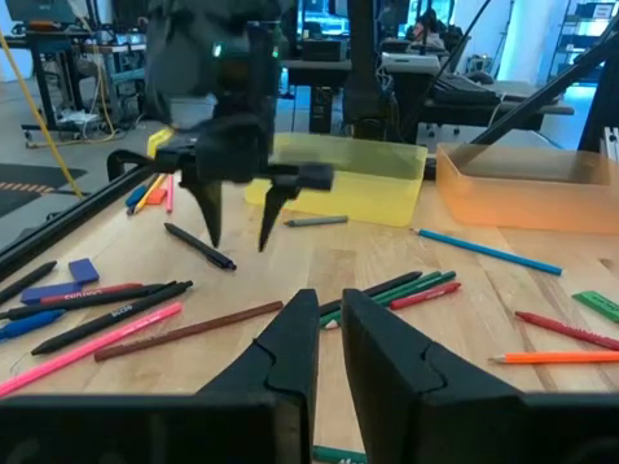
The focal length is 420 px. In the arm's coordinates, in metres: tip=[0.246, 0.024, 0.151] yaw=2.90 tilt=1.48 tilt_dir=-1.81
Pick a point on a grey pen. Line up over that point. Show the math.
Grey pen: at (316, 220)
Where the gripper would land: below the image
Offset right in the image ≈ 0.023 m
Offset up in the image ≈ 0.419 m
Image right, in the arm's axes = (cos(yaw), sin(yaw)) = (cos(2.90), sin(2.90)) = (-0.971, 0.239)
Image up, in the arm's axes = (-sin(yaw), cos(yaw)) = (-0.239, -0.971)
Move = offset right × image right + offset up × image up = 0.023 × (-0.971, 0.239) + 0.419 × (-0.239, -0.971) = (-0.122, -0.401) m
Target = tip + move = (0.246, 0.024) + (-0.122, -0.401) = (0.124, -0.377) m
Length of the move = √((-0.122)² + (-0.401)²) = 0.419 m
Already lined up (within 0.02 m)? 0.419 ≥ 0.02, so no
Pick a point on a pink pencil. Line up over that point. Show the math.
Pink pencil: at (74, 355)
Where the gripper would land: below the image
Offset right in the image ≈ -0.175 m
Offset up in the image ≈ 0.160 m
Image right, in the arm's axes = (cos(yaw), sin(yaw)) = (cos(2.90), sin(2.90)) = (-0.971, 0.239)
Image up, in the arm's axes = (-sin(yaw), cos(yaw)) = (-0.239, -0.971)
Move = offset right × image right + offset up × image up = -0.175 × (-0.971, 0.239) + 0.160 × (-0.239, -0.971) = (0.132, -0.197) m
Target = tip + move = (0.246, 0.024) + (0.132, -0.197) = (0.378, -0.173) m
Length of the move = √(0.132² + (-0.197)²) = 0.237 m
Already lined up (within 0.02 m)? 0.237 ≥ 0.02, so no
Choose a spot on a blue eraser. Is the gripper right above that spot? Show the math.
Blue eraser: at (83, 270)
Where the gripper would land: below the image
Offset right in the image ≈ -0.221 m
Offset up in the image ≈ 0.279 m
Image right, in the arm's axes = (cos(yaw), sin(yaw)) = (cos(2.90), sin(2.90)) = (-0.971, 0.239)
Image up, in the arm's axes = (-sin(yaw), cos(yaw)) = (-0.239, -0.971)
Move = offset right × image right + offset up × image up = -0.221 × (-0.971, 0.239) + 0.279 × (-0.239, -0.971) = (0.148, -0.324) m
Target = tip + move = (0.246, 0.024) + (0.148, -0.324) = (0.394, -0.300) m
Length of the move = √(0.148² + (-0.324)²) = 0.356 m
Lined up (within 0.02 m)? 0.356 ≥ 0.02, so no
